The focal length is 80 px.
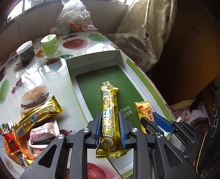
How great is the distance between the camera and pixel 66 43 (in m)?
0.253

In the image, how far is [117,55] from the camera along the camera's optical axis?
223 millimetres

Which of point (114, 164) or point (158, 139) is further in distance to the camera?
point (114, 164)

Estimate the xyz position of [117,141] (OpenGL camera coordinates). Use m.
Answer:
(0.010, -0.060, -0.091)

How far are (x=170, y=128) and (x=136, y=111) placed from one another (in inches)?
3.11

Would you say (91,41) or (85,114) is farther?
(91,41)

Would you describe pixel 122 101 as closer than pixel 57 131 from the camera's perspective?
No

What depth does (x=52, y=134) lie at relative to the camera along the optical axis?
0.320ft

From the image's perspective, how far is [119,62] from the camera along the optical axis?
23.1cm

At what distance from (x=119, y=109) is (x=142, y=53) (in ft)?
1.596

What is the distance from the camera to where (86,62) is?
0.624 feet

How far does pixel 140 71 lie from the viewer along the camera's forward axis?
18.0 centimetres

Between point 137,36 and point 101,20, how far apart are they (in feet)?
0.883

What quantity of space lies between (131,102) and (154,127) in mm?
77

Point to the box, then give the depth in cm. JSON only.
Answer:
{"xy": [77, 88], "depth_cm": 16.5}

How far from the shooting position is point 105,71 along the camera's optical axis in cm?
20.5

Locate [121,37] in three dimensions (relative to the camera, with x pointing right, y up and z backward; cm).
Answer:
(7.6, 36.2, -46.9)

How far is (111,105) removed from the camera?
0.412 ft
